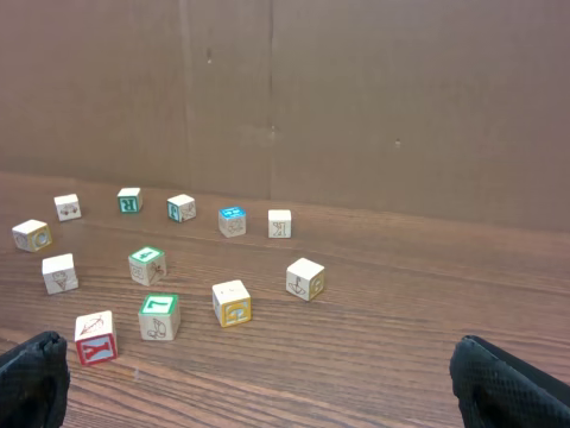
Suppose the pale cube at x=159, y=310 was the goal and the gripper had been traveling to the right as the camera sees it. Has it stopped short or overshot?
Overshot.
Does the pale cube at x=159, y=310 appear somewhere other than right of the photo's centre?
Yes.
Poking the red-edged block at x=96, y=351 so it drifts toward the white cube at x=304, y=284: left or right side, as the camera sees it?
Left.
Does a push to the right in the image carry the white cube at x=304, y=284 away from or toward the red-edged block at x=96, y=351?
Away from.
